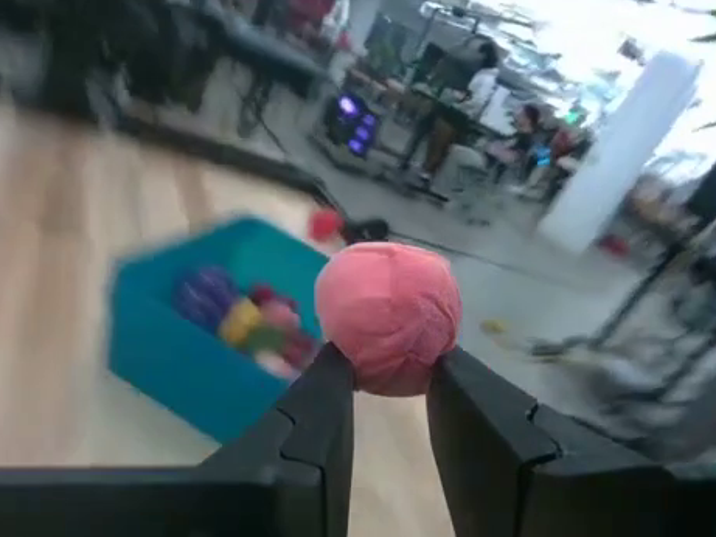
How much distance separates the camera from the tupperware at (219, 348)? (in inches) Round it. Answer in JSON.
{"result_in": 10}

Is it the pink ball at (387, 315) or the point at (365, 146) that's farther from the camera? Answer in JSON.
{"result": "point at (365, 146)"}

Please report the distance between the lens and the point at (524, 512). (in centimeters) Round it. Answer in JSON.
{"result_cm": 6}

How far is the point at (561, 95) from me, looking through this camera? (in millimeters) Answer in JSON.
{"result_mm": 4468}

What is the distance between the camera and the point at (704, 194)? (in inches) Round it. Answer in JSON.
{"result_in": 102}

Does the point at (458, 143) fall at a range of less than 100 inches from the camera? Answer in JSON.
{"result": false}

